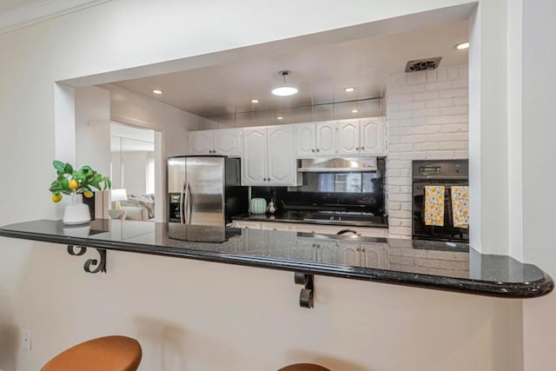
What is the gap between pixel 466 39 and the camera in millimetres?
2225

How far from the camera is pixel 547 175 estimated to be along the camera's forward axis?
836 mm

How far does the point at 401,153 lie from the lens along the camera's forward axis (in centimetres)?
292

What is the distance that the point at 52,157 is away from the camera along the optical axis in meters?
1.70

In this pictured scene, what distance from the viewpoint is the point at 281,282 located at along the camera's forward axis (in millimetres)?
1223

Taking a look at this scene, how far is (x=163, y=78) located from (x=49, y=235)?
2.11 metres

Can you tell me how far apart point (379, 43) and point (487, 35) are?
146 centimetres

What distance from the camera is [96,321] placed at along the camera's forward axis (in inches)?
64.1

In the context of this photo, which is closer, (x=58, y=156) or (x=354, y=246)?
(x=354, y=246)

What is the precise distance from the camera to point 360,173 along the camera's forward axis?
12.5 ft

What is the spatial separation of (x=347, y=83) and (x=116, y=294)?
2.93m

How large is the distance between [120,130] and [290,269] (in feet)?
21.5

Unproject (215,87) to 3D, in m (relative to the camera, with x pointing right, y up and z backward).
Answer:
(-0.73, 1.13, -3.24)

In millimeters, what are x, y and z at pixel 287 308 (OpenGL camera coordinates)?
(43, -528, -1211)

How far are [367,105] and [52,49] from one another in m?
3.30

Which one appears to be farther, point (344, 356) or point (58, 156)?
point (58, 156)

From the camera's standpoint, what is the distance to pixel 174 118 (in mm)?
4055

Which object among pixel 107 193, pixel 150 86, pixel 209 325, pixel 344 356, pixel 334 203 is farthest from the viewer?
pixel 334 203

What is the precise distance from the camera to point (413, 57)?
2537 mm

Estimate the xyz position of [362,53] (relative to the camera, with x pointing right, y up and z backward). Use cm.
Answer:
(74, 115, -244)

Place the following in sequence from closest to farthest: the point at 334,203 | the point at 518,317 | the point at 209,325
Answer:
1. the point at 518,317
2. the point at 209,325
3. the point at 334,203

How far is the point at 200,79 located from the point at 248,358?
2648 millimetres

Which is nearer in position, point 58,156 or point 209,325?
point 209,325
